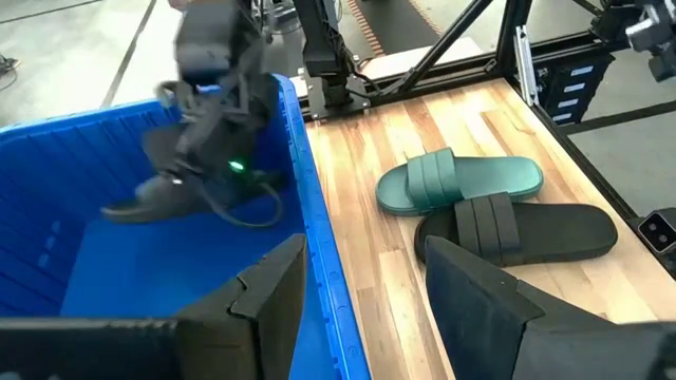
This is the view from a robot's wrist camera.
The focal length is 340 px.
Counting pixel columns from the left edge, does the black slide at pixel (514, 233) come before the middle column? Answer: No.
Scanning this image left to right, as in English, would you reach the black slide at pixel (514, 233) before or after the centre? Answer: After.
